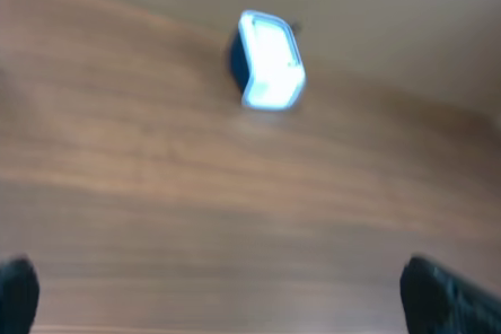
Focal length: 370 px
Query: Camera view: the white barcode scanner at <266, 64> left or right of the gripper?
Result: Should be right.
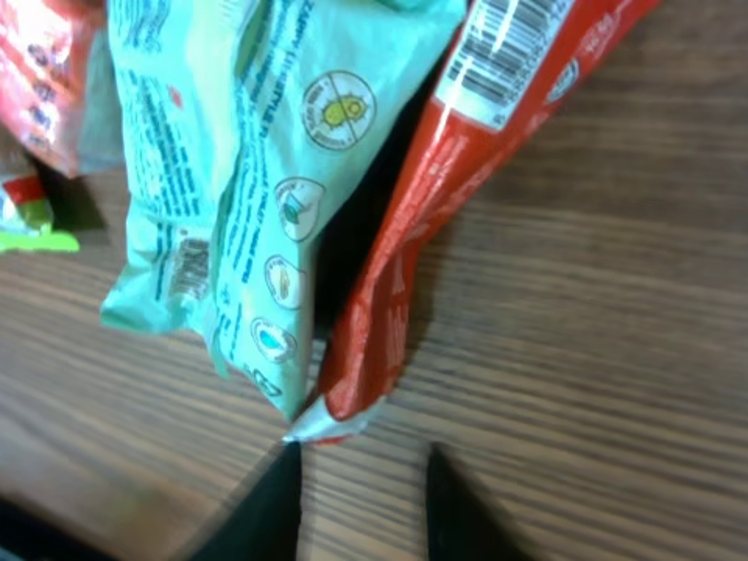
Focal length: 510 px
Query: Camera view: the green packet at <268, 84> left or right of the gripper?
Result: Should be left.
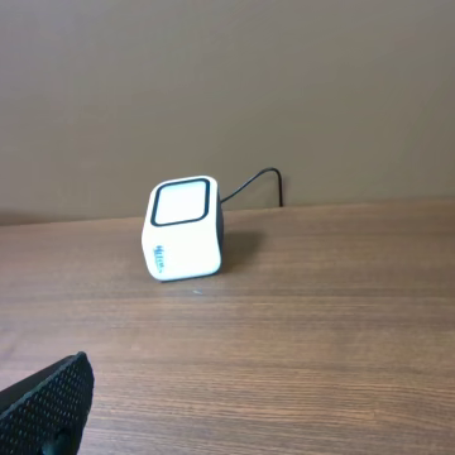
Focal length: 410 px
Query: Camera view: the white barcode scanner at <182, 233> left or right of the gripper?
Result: Should be left.
